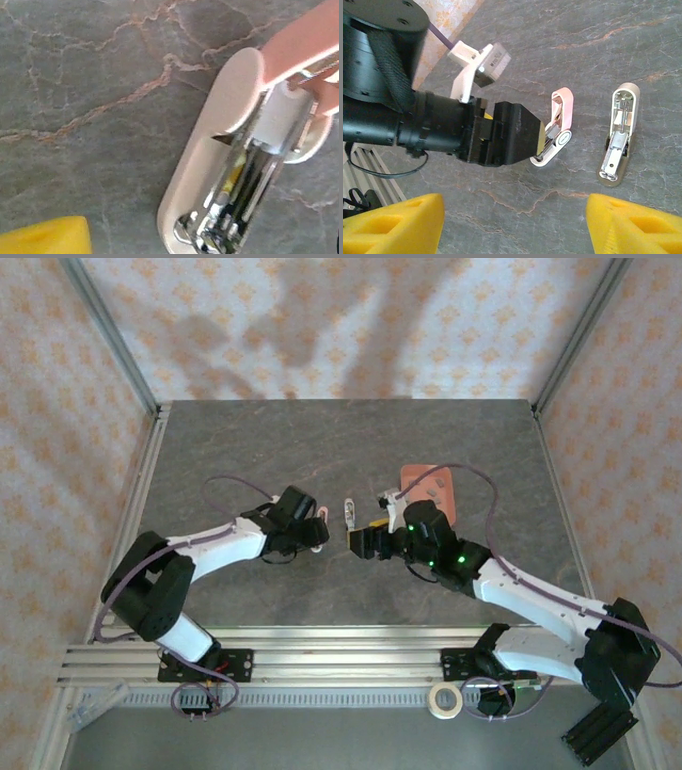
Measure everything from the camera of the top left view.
How far is point x=103, y=41 from me, looking through this camera?
Answer: 11.2 cm
Point x=284, y=240 or point x=211, y=117: which one is nearer the camera?
Answer: point x=211, y=117
camera to point x=161, y=90 distance pls
Answer: 12.0 cm
